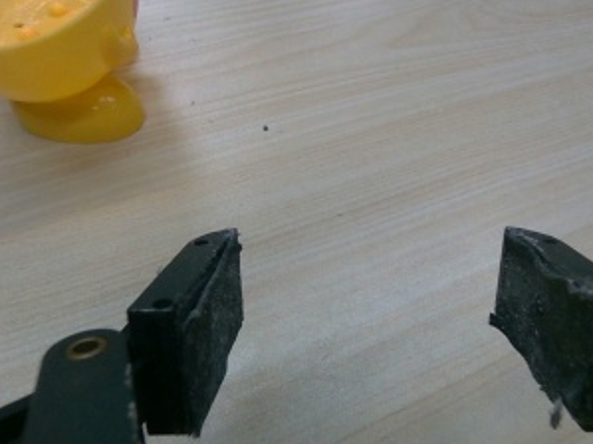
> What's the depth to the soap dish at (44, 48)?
5.4 inches
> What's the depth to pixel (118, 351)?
2.6 inches
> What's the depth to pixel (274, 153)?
7.1 inches
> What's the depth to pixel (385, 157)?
7.1 inches
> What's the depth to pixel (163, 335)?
2.7 inches
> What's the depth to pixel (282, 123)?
7.6 inches
